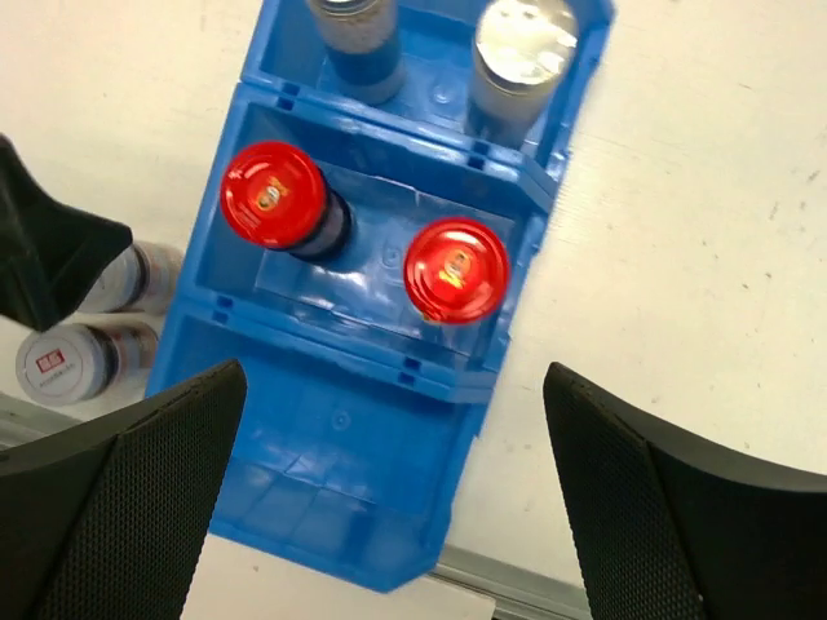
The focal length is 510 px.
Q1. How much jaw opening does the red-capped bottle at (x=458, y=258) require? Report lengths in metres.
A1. 0.063m

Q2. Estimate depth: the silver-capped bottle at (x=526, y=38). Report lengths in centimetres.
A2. 28.8cm

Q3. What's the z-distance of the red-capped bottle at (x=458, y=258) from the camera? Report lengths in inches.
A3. 12.1in

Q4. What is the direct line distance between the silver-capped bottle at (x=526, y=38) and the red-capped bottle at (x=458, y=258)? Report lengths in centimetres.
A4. 13.2cm

